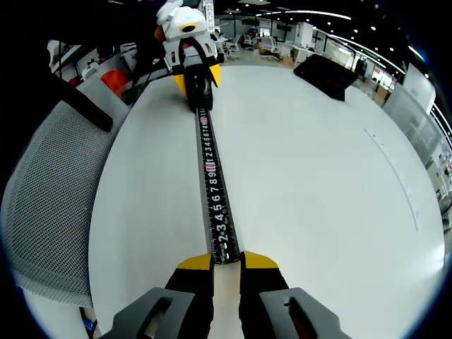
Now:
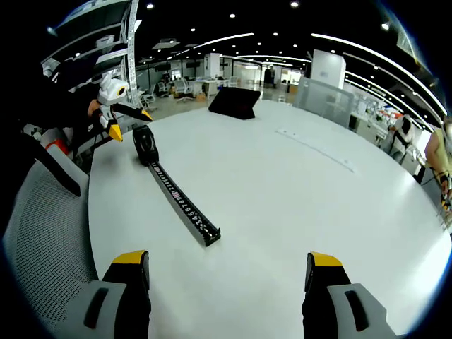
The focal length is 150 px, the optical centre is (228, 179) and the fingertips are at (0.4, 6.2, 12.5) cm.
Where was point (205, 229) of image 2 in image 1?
[224, 233]
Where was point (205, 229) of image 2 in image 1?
[223, 234]
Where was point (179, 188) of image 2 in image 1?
[218, 157]
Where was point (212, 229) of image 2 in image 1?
[231, 239]
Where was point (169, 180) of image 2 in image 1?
[212, 140]
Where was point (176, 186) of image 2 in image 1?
[217, 153]
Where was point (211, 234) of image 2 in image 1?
[226, 246]
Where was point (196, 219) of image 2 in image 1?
[219, 212]
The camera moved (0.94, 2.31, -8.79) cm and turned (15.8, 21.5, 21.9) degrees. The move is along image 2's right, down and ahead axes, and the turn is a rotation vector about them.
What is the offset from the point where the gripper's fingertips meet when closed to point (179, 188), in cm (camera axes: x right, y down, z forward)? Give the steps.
Match in image 1: (218, 157)
Lens distortion: small
With the camera's turn undone = (218, 157) rotated by (-15.8, -21.5, -21.9) degrees = (158, 216)
Disparity in y = 216 − 188 = 28 px
Pixels from centre = 216 − 179 = 37 px
Depth = (focal length × move down − pixels from centre × move ahead) ÷ disparity = (150 × 2.31 − 37 × (-8.79)) ÷ 28 = (346.5 − (-325.23)) ÷ 28 = 671.73 ÷ 28 = 24.0 cm
Right of the camera ≈ -8.2 cm
Down from the camera ≈ 1.5 cm
From the fingertips = (right, down, depth) − fingertips = (-8.2, 1.5, 24.0) − (0.4, 6.2, 12.5) = (-8.6, -4.7, 11.5) cm
Between the fingers? no
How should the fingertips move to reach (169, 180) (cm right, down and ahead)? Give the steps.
Match in image 1: (212, 140)
Lens distortion: too large to triangulate
Depth by eye ≈ 26.3 cm
Right of the camera ≈ -10.8 cm
Down from the camera ≈ 0.2 cm
From the fingertips = (right, down, depth) − fingertips = (-10.8, 0.2, 26.3) − (0.4, 6.2, 12.5) = (-11.2, -6.0, 13.8) cm
Between the fingers? no
